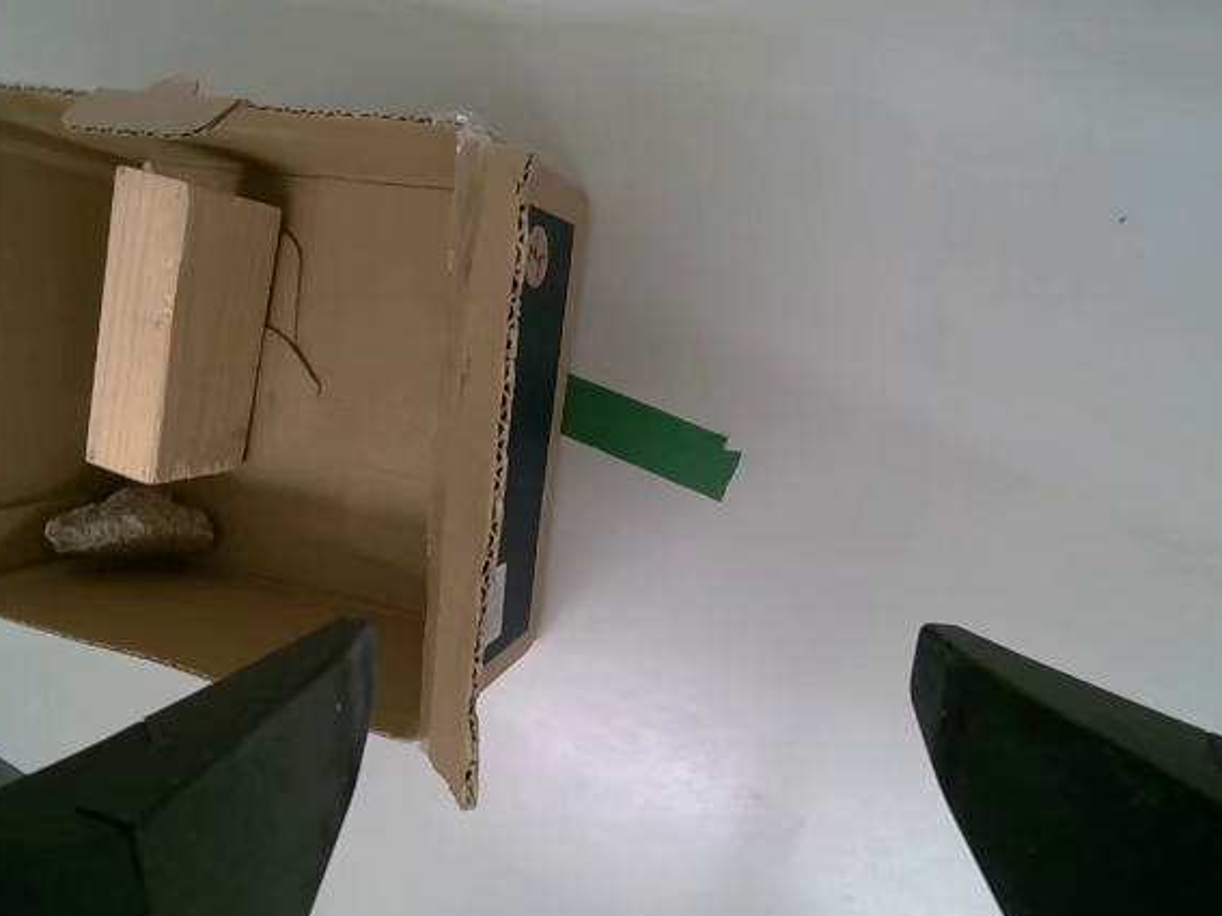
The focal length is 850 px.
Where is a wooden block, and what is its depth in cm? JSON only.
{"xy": [192, 251], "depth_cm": 33.1}
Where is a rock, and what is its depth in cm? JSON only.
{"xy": [139, 520], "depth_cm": 37.7}
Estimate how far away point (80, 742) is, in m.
0.470
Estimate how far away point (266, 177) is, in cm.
38.0
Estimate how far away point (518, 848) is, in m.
0.400
